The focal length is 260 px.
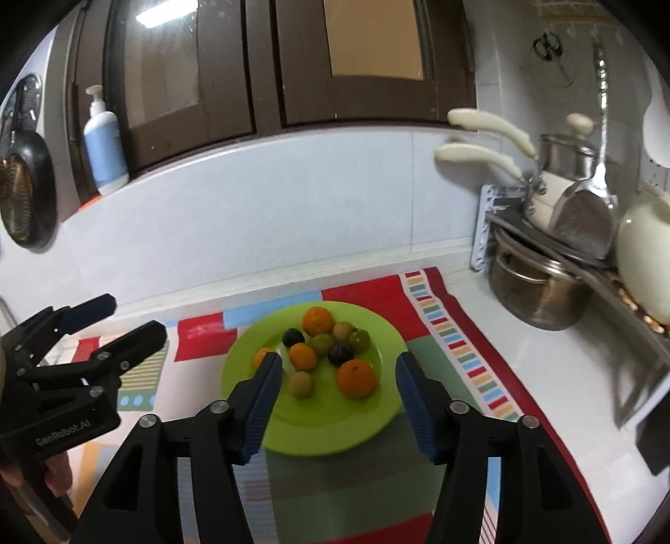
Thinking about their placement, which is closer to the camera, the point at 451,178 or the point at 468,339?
the point at 468,339

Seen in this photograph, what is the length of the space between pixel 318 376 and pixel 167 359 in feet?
0.771

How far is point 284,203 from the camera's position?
327 millimetres

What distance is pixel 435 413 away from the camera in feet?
0.242

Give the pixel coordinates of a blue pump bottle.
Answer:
(105, 147)

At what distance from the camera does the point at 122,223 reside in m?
0.271

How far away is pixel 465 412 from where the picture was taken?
70 millimetres

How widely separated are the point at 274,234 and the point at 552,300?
0.405 metres

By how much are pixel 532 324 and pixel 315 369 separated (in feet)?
1.051

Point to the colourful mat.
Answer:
(456, 360)

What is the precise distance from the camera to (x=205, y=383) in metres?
0.282

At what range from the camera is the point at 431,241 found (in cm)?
41.2

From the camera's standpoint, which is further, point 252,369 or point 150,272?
point 150,272

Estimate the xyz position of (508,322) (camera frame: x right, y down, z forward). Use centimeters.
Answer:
(25.2, 5.1, 32.1)

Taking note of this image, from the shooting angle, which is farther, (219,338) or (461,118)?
(219,338)

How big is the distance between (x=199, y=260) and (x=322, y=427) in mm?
283

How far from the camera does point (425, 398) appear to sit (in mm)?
82

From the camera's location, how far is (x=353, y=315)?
34.2 centimetres

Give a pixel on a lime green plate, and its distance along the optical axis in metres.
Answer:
[331,431], 0.217 metres

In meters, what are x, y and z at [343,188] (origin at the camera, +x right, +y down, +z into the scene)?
(0.006, -0.135, 0.334)
